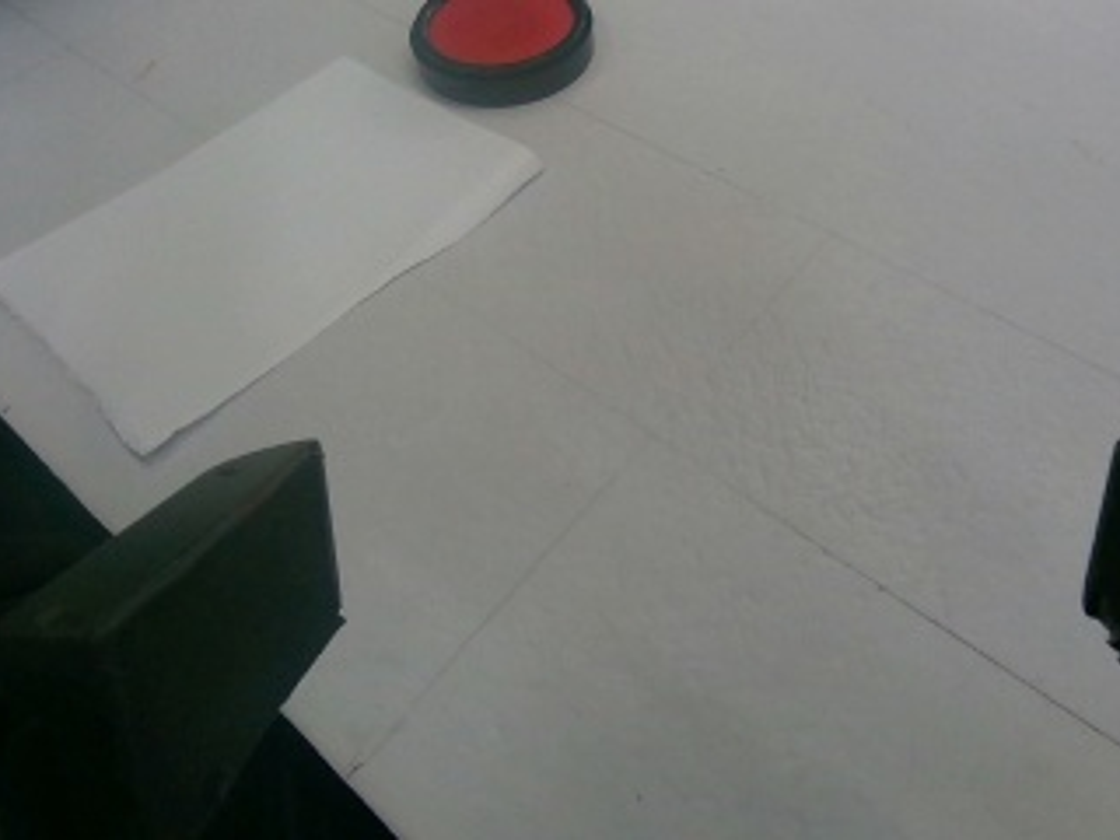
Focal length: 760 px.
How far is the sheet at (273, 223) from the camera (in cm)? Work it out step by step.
Real size ≈ 14.8 cm
Endpoints: (65, 362), (444, 110)
Size in the image = sqrt((444 - 65)^2 + (362 - 110)^2) = 455 px
Distance = focal length * real size / size in the image = 760 * 14.8 / 455 = 24.7 cm
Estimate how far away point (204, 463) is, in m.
0.205
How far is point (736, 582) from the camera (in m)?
0.183
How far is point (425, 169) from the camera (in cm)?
26.2
